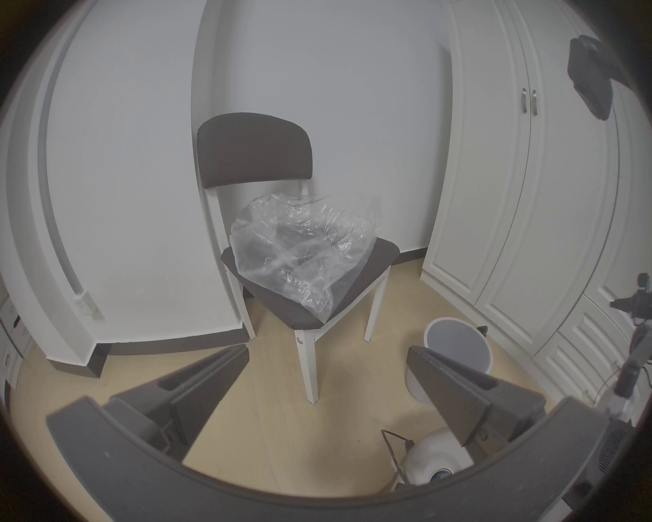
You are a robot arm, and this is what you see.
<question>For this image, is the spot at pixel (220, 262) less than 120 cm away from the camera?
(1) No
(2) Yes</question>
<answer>(2) Yes</answer>
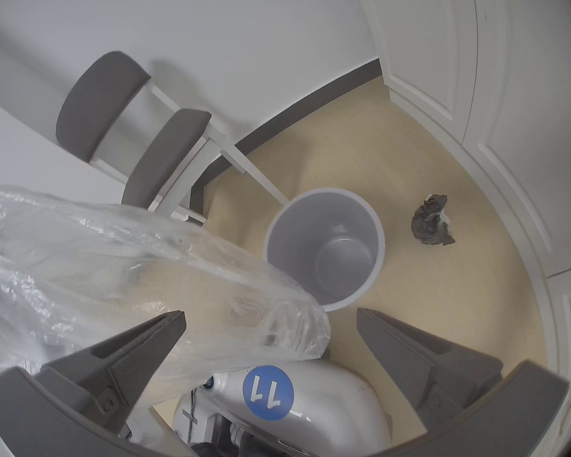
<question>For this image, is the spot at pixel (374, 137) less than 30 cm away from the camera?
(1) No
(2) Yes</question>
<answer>(1) No</answer>
